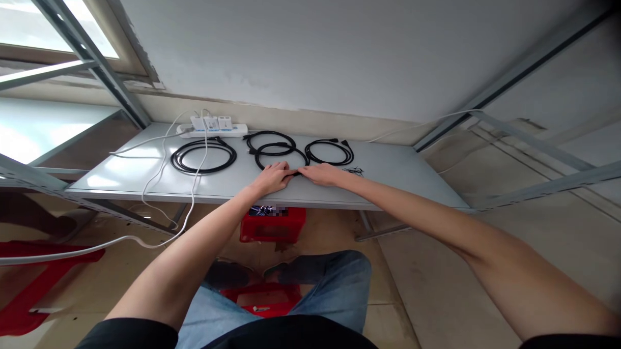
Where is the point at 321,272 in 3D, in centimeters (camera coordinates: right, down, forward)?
(3.8, 51.4, 66.1)

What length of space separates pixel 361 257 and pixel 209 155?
0.73 meters

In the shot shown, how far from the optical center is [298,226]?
77.1cm

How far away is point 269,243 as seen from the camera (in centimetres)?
98.5

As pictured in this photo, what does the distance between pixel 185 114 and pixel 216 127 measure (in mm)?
100

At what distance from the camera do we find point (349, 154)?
0.63 m

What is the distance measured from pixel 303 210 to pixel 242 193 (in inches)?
15.45

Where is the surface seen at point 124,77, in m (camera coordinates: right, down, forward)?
(-0.535, -0.371, 0.384)

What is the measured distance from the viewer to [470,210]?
0.58m

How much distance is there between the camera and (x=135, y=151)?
0.43 meters

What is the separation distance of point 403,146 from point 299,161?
53.1 centimetres

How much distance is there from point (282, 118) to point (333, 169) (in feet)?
1.19

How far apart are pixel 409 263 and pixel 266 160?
1.01m

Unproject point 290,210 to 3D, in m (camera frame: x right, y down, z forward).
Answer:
(-0.089, 0.196, 0.670)

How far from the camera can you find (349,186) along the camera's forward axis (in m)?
0.38

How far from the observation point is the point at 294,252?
3.355ft

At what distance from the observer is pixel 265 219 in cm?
68.4

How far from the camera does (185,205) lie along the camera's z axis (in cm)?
87.1
